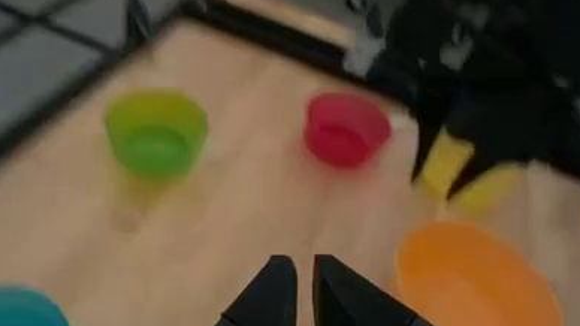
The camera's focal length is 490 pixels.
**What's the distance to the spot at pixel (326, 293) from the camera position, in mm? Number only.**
88

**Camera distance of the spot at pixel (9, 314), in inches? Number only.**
15

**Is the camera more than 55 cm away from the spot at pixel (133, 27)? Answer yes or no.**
Yes.

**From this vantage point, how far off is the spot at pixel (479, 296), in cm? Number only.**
54

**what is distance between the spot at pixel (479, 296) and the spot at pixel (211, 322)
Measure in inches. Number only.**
12

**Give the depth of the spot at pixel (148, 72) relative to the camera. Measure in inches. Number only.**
27

